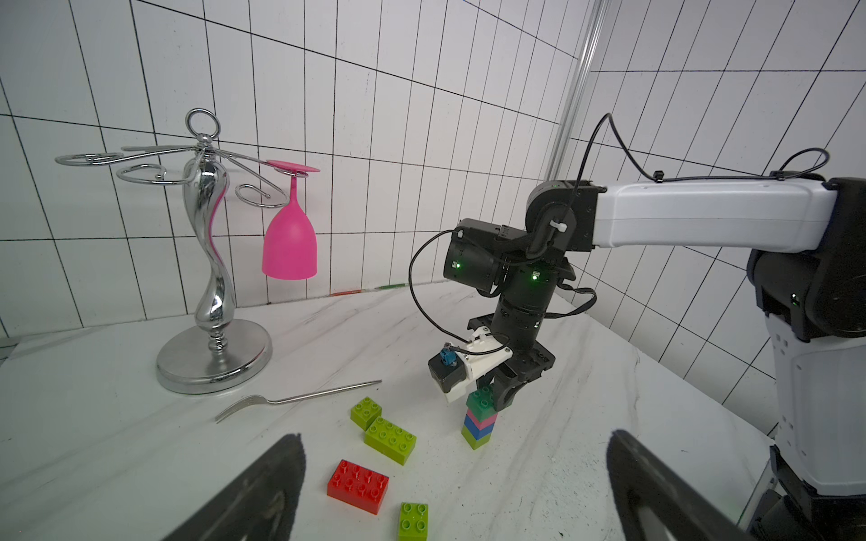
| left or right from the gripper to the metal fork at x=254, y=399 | left |
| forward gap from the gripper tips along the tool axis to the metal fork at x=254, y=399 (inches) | 9.6 |
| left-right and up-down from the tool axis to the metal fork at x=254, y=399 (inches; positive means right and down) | -10.8, 10.0 |
